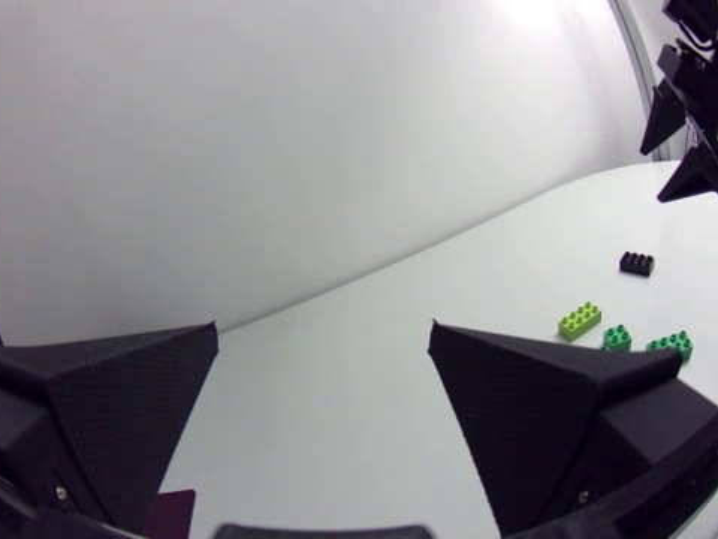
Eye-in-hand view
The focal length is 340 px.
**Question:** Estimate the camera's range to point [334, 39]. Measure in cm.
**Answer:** 67.0 centimetres

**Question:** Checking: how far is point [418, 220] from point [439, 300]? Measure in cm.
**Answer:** 29.3 centimetres

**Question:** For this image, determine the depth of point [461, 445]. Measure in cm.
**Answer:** 33.2 centimetres

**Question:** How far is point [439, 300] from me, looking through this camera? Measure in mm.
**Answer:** 637 millimetres

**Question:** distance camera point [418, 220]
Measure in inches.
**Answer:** 34.1 inches

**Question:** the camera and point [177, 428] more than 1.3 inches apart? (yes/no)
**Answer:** yes

